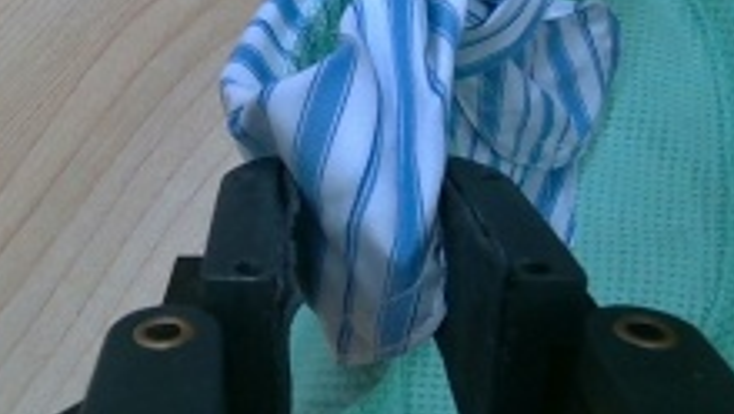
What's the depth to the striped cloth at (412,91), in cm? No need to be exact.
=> 9 cm from the camera.
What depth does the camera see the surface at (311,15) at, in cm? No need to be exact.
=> The camera is 10 cm from the surface at (311,15).
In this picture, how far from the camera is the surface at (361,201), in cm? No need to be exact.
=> 9 cm.
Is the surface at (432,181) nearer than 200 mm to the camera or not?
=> Yes.
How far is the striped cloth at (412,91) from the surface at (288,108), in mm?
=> It comes to 15 mm.
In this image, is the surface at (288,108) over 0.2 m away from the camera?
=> No.
